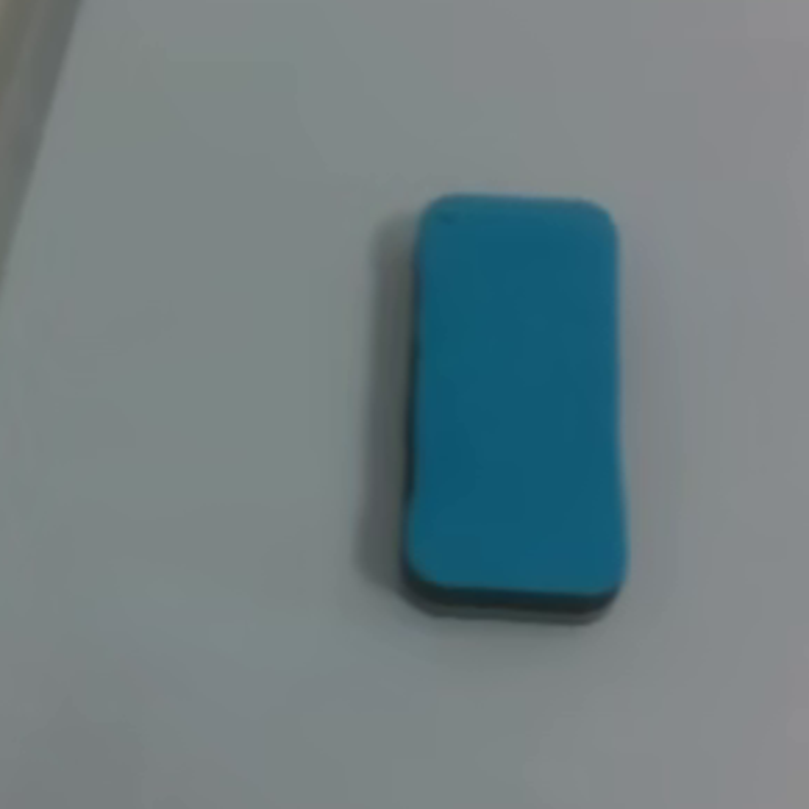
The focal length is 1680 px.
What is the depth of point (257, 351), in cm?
43.6
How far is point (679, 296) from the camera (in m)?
0.438
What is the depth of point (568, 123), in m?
0.469
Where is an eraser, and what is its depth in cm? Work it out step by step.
Location: (510, 407)
Endpoints: (407, 405), (621, 405)
Size in the image = 621 - 407 = 214 px
Physical size ≈ 5.2 cm
Distance from the camera = focal length · physical size / size in the image = 1680 · 5.2 / 214 = 40.8 cm
